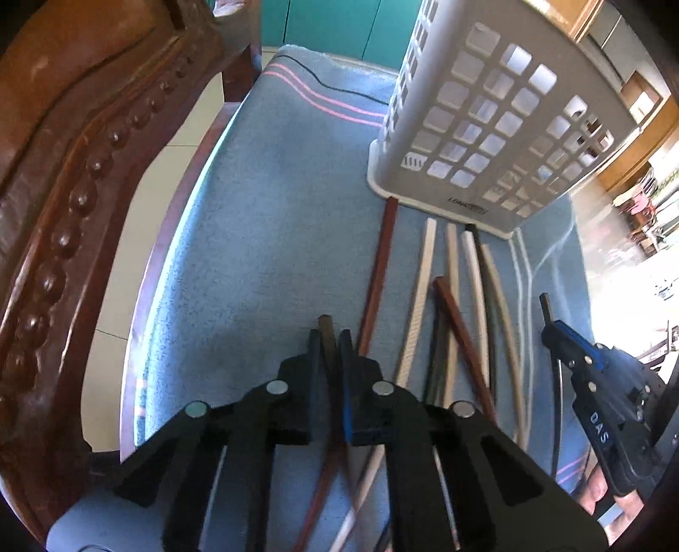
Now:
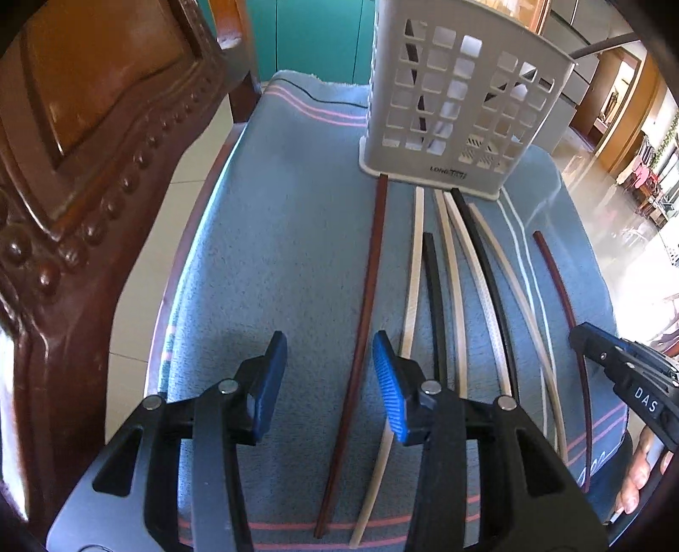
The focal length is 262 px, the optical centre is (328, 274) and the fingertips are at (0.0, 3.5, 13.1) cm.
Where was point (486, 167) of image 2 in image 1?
[510, 208]
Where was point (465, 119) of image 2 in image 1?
[505, 157]
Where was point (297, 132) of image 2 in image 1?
[298, 125]
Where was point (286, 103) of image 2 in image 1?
[289, 87]
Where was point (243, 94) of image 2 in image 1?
[239, 70]
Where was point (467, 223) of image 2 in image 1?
[479, 267]
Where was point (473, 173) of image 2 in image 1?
[494, 211]
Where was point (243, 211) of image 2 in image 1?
[232, 213]
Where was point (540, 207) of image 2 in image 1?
[550, 252]
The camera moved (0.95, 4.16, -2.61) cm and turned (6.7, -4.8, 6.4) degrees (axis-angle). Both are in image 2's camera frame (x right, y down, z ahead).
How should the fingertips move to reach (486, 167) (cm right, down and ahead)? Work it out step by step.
Same point in image 1: (510, 208)
Lens distortion: too large to triangulate
Depth by eye ≈ 17.1 cm
Right of the camera ≈ 12.9 cm
Down from the camera ≈ -8.7 cm
From the fingertips = (right, down, depth) - fingertips = (12.9, -8.7, 17.1) - (0.0, 3.5, 13.1) = (12.9, -12.2, 4.0) cm
Is that point where the fingertips would close? no
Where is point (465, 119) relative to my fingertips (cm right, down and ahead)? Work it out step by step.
Same point in image 1: (505, 157)
Lens distortion: large, but it has little effect on this depth
Corrected for the turn = (505, 157) rotated by (-6.7, 4.8, -6.4) degrees = (516, 166)
Shift in x = 516 - 465 = 51 px
Pixels from centre = 516 - 328 = 188 px
Depth = (focal length · move right - pixels from centre · move ahead) / shift = (262 · 0.95 - 188 · (-2.61)) / 51 = (248.9 - (-490.68)) / 51 = 739.58 / 51 = 14.5 cm
Right of the camera ≈ 9.9 cm
Down from the camera ≈ -11.1 cm
From the fingertips = (right, down, depth) - fingertips = (9.9, -11.1, 14.5) - (0.0, 3.5, 13.1) = (9.9, -14.6, 1.4) cm
Is that point where the fingertips would close? no
